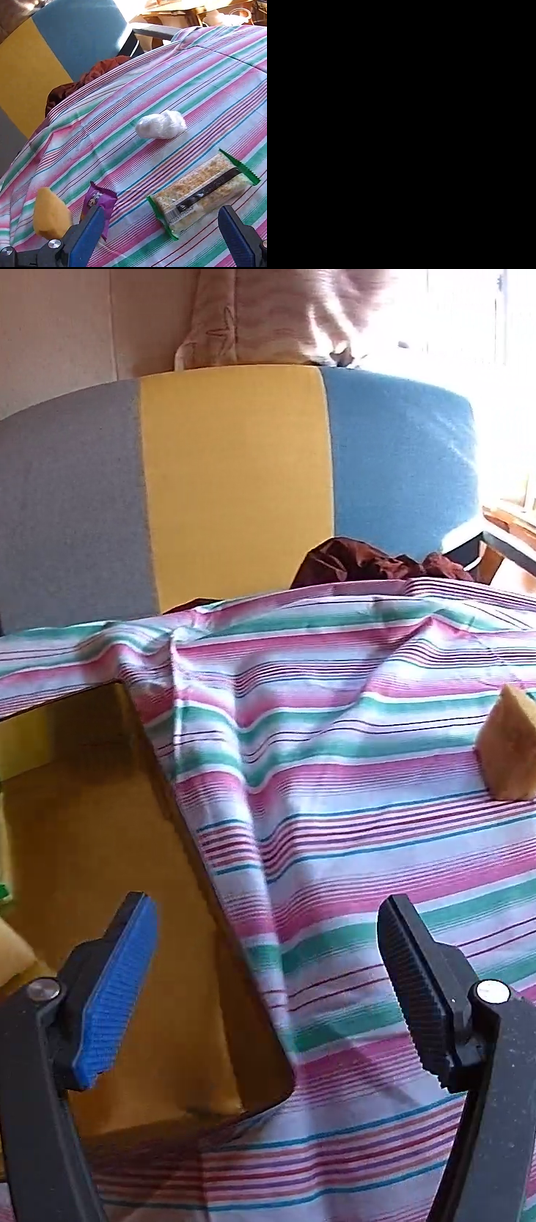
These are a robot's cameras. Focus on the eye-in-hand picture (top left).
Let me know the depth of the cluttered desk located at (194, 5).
around 64.4 centimeters
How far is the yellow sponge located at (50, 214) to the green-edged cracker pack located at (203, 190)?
around 18.1 centimeters
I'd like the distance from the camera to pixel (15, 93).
around 73.9 centimeters
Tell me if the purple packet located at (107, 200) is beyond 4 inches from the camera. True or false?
true
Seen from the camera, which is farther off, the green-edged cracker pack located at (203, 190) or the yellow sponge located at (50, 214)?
the yellow sponge
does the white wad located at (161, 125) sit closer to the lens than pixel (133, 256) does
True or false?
false
